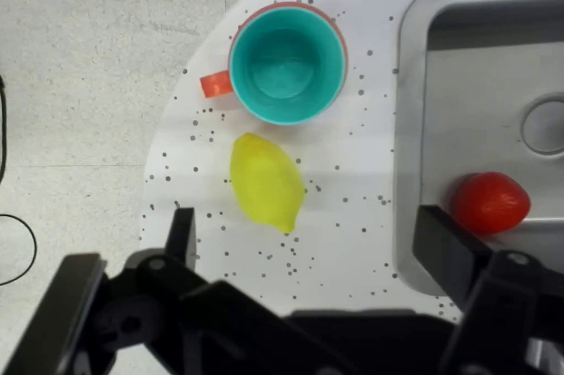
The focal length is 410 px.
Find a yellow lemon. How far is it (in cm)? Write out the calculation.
Pixel: (265, 183)
Edges: (229, 168), (304, 197)
Size in pixels = sqrt((304 - 229)^2 + (197 - 168)^2) = 80 px
Real size ≈ 4.5 cm
Distance from the camera = focal length * real size / size in pixels = 410 * 4.5 / 80 = 23.1 cm
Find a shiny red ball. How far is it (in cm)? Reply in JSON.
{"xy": [490, 203], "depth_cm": 27.2}
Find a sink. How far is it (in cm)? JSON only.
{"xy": [409, 142], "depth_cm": 23.9}
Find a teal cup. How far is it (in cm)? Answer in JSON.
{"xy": [285, 67], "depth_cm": 23.6}
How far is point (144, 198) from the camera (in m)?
0.27
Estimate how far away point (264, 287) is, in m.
0.27
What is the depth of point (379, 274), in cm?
25.9
